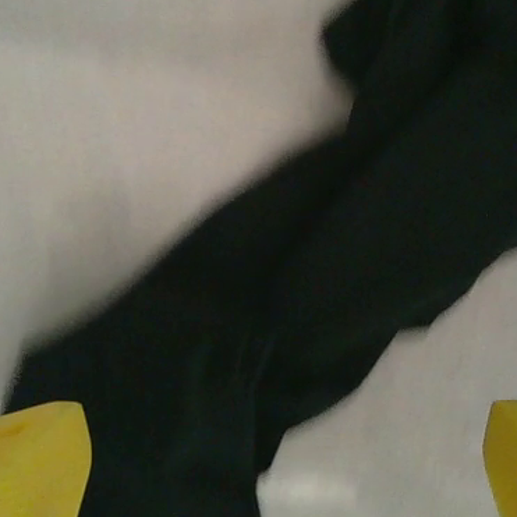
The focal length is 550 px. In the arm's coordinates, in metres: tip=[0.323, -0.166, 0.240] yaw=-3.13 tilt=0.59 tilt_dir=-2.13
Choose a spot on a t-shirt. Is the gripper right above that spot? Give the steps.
T-shirt: at (402, 208)
Where the gripper would land: (151, 307)
Error right in the picture ≈ 0.126 m
Error up in the picture ≈ 0.050 m
Picture right, in the arm's axes = (cos(yaw), sin(yaw)) = (cos(-3.13), sin(-3.13)) = (-1.000, -0.012)
Picture up, in the arm's axes = (-sin(yaw), cos(yaw)) = (0.012, -1.000)
Move = error right × picture right + error up × picture up = 0.126 × (-1.000, -0.012) + 0.050 × (0.012, -1.000) = (-0.125, -0.052) m
New position = tip + move = (0.323, -0.166) + (-0.125, -0.052) = (0.198, -0.218) m
Length of the move = √((-0.125)² + (-0.052)²) = 0.135 m
Lined up (within 0.02 m)? 0.135 ≥ 0.02, so no
